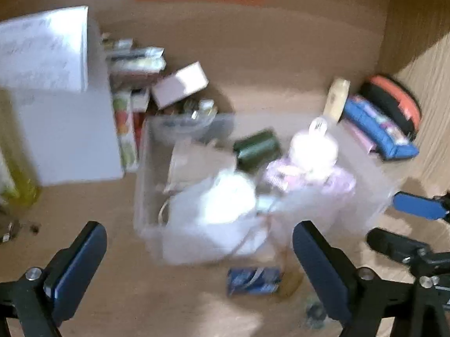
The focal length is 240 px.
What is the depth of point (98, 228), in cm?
10.0
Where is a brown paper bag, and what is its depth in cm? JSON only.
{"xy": [197, 158], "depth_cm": 24.2}
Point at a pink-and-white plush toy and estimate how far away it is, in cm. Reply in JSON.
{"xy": [312, 154], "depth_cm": 24.6}
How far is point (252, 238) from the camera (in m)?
0.190
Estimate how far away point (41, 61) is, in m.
0.162
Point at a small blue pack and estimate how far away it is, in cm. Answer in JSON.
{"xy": [253, 280], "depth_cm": 19.5}
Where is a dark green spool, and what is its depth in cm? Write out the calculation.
Position in the image: (257, 146)
Edge pixels: (250, 135), (263, 167)
Size in pixels = √((263 − 250)² + (167 − 135)²) = 35 px
Real size ≈ 4.2 cm
Depth = focal length × real size / size in pixels = 240 × 4.2 / 35 = 28.8 cm
